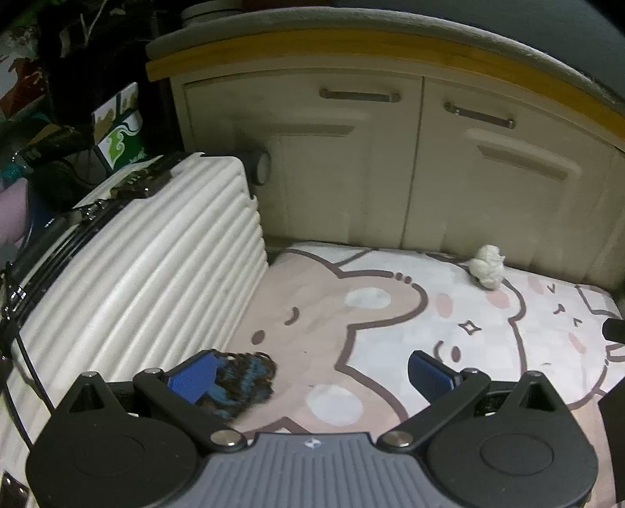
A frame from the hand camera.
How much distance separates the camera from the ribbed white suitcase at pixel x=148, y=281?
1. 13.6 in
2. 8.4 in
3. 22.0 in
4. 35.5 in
2
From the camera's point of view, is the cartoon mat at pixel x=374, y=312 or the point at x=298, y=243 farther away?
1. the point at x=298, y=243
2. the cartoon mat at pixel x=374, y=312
1
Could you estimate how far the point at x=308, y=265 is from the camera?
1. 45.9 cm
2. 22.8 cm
1
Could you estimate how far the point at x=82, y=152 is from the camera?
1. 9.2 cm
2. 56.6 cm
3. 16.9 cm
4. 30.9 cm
4
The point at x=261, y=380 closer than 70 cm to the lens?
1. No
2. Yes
2
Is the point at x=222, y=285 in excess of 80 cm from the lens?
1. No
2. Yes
1
